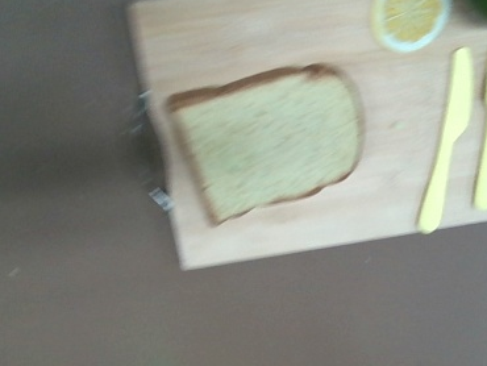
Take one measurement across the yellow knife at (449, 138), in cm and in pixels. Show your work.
Real size ≈ 17.2 cm
Opposite edges: (430, 232), (469, 49)
Size in the image = √((469 − 430)² + (232 − 49)²) = 187 px
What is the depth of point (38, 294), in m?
0.493
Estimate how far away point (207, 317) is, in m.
0.540
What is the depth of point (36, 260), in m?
0.471
